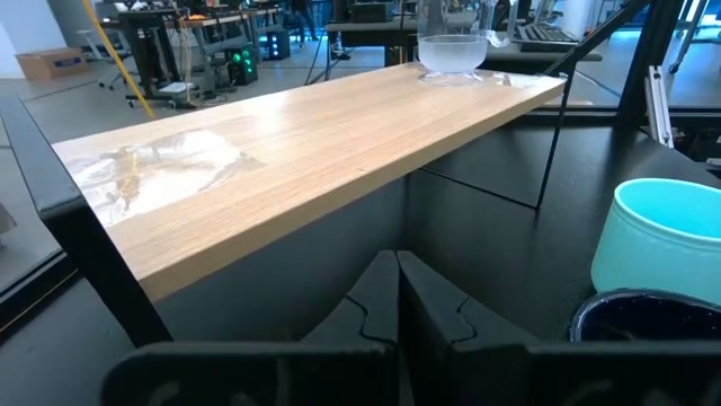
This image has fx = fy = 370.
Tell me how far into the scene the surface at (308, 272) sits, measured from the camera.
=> ~341 mm
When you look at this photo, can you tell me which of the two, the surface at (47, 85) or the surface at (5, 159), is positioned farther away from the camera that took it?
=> the surface at (47, 85)
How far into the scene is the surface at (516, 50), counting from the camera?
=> ~1043 mm
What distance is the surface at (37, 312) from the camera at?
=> ~311 mm
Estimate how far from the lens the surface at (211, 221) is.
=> ~153 mm
